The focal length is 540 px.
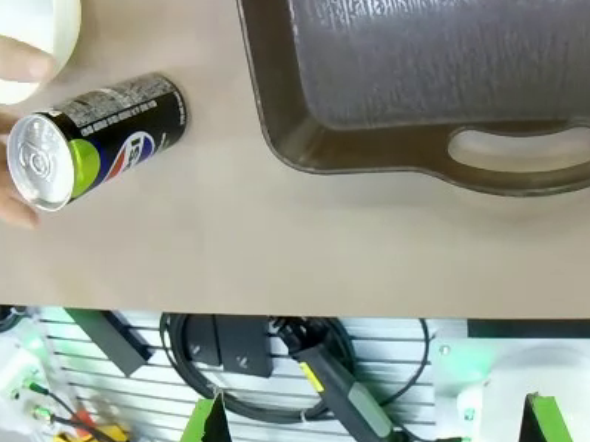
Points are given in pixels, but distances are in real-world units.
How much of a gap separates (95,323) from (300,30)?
1.737 feet

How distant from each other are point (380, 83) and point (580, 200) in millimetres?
136

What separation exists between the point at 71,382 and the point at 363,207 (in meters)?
0.667

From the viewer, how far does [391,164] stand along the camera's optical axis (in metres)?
0.292

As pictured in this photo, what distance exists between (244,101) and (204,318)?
339mm

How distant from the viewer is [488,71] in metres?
0.271

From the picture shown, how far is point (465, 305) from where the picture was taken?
33.9cm

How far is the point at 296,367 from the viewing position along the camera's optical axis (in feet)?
1.995

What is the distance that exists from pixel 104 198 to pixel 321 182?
0.182 meters

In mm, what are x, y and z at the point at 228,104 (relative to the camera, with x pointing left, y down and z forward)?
(43, -75, 338)

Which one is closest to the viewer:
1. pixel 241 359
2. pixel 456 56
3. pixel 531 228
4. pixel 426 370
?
pixel 456 56

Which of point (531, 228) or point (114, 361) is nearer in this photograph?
point (531, 228)

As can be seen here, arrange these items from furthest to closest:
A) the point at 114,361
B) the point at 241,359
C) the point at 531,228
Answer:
the point at 114,361 → the point at 241,359 → the point at 531,228

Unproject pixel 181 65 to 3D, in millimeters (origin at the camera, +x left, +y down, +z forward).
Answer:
(76, -102, 338)

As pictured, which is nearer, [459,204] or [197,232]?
[459,204]

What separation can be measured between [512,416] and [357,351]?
0.618 feet

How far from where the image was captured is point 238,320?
587 mm

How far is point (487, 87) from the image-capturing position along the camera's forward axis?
0.903ft

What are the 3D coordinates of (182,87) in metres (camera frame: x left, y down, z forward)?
(0.075, -0.088, 0.344)

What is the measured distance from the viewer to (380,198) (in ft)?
1.079

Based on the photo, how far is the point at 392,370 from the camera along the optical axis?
562 mm

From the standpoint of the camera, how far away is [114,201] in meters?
0.406

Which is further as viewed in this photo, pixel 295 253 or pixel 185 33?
pixel 295 253
